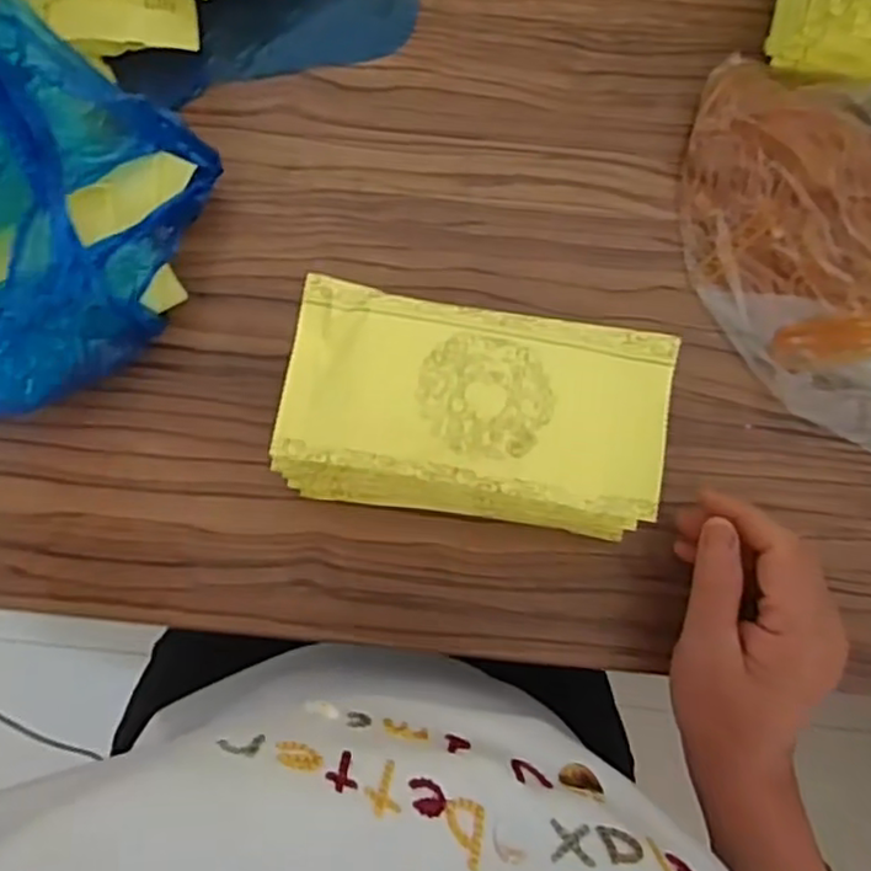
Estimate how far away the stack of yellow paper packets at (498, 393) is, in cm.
39.4
